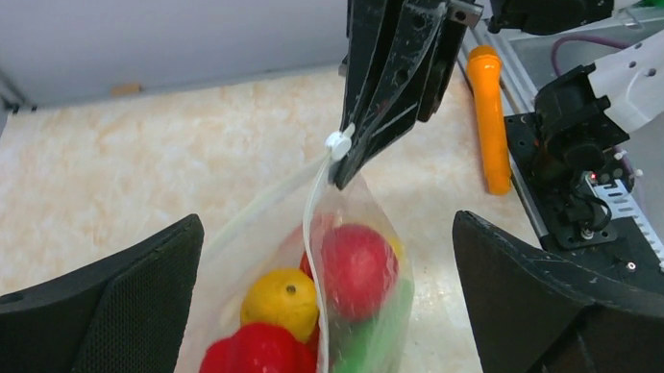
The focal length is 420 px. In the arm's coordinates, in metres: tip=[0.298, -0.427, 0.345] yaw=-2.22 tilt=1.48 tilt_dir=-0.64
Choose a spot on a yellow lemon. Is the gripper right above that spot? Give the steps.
Yellow lemon: at (279, 303)
Where the gripper would land: (352, 344)
Gap right in the picture ~ -0.054 m
Gap up in the picture ~ 0.026 m
Picture right, in the arm's axes = (cos(yaw), sin(yaw)) = (cos(-2.22), sin(-2.22)) = (-0.605, -0.797)
Picture up, in the arm's axes = (-sin(yaw), cos(yaw)) = (0.797, -0.605)
Move = gap right * picture right + gap up * picture up = -0.054 * (-0.605, -0.797) + 0.026 * (0.797, -0.605) = (0.053, 0.027) m
New position = tip + move = (0.298, -0.427) + (0.053, 0.027) = (0.351, -0.400) m
Distance to move = sqrt(0.053**2 + 0.027**2) = 0.059 m
Lined up (within 0.02 m)? 0.059 >= 0.02, so no
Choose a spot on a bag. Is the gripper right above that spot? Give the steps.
Bag: at (296, 332)
Where the gripper would land: (352, 344)
Gap right in the picture ~ -0.041 m
Gap up in the picture ~ 0.006 m
Picture right, in the arm's axes = (cos(yaw), sin(yaw)) = (cos(-2.22), sin(-2.22)) = (-0.605, -0.797)
Picture up, in the arm's axes = (-sin(yaw), cos(yaw)) = (0.797, -0.605)
Move = gap right * picture right + gap up * picture up = -0.041 * (-0.605, -0.797) + 0.006 * (0.797, -0.605) = (0.030, 0.029) m
New position = tip + move = (0.298, -0.427) + (0.030, 0.029) = (0.328, -0.398) m
Distance to move = sqrt(0.030**2 + 0.029**2) = 0.042 m
Lined up (within 0.02 m)? 0.042 >= 0.02, so no
